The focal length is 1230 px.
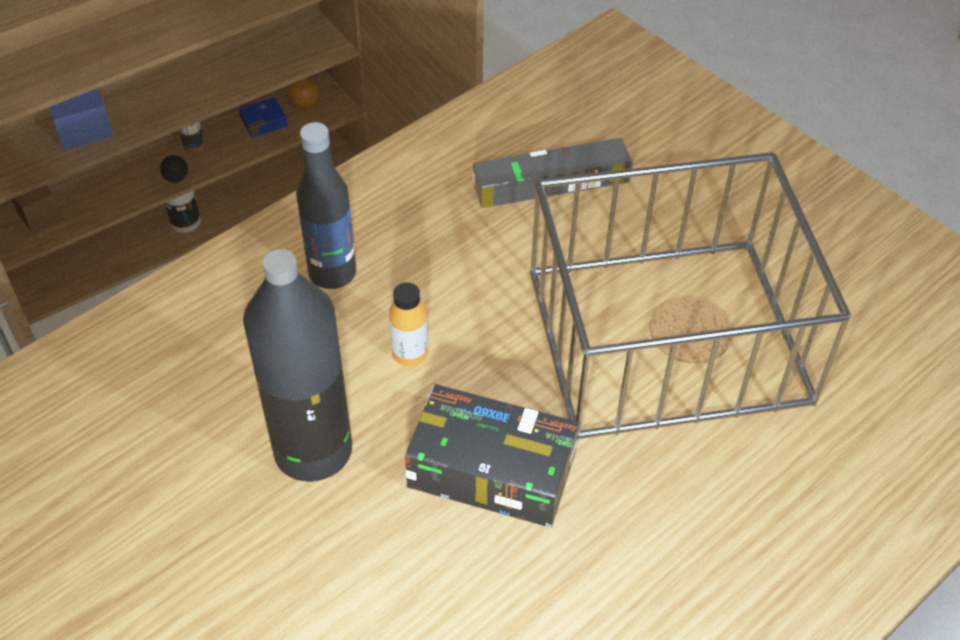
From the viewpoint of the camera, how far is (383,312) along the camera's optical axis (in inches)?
58.34

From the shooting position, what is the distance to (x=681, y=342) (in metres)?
1.25

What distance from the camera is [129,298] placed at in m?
1.49

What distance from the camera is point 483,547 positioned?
1.28 metres

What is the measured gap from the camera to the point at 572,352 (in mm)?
1321

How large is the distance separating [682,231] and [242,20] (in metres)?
1.18

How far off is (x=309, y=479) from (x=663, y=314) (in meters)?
0.47

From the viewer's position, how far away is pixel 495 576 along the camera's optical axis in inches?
49.78

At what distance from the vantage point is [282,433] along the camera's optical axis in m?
1.27

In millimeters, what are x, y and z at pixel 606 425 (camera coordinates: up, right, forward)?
(-119, 142, 1382)

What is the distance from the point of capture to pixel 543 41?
3.11 metres

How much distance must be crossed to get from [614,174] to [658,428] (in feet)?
0.96

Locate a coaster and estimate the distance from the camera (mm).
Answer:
(687, 322), 1471 mm

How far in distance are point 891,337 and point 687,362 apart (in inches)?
9.88

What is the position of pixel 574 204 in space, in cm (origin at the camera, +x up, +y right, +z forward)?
(13.4, 11.0, 143.0)

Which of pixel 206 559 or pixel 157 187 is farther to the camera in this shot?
pixel 157 187

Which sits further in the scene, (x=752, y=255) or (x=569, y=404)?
(x=752, y=255)

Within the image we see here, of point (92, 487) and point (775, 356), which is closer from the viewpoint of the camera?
point (92, 487)
